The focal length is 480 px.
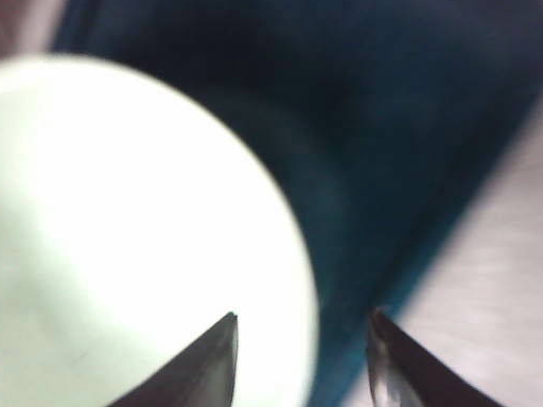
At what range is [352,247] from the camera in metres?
0.178

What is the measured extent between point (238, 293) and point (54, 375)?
0.248 feet

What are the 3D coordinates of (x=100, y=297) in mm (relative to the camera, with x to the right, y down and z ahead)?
(-66, 37, 191)

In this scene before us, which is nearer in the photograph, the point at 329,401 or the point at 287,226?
the point at 287,226

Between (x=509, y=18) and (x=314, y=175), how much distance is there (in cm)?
8.3

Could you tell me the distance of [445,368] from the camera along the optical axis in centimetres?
9.1

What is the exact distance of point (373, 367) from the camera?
0.110 metres

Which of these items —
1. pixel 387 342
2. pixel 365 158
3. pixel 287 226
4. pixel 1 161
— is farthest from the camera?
pixel 365 158

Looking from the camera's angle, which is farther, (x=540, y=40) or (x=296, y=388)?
(x=540, y=40)

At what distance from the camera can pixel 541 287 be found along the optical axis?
171 mm

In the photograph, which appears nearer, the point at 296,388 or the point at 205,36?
the point at 296,388

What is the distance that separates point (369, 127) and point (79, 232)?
0.372 feet

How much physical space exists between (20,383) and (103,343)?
3.0cm

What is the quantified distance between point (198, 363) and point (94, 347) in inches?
4.47

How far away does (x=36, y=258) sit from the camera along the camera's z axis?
0.182 meters

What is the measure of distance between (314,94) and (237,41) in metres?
0.034

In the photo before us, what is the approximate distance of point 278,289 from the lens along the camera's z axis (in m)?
0.126

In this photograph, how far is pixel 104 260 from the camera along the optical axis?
0.188 meters

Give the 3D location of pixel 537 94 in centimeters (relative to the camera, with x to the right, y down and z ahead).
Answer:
(9.1, -3.7, 16.0)

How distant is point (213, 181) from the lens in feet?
0.529

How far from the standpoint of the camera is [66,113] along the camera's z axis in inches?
5.39

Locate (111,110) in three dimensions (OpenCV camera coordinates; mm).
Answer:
(-43, -25, 132)

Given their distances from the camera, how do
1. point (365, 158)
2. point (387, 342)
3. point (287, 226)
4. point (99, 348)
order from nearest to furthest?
1. point (387, 342)
2. point (287, 226)
3. point (365, 158)
4. point (99, 348)
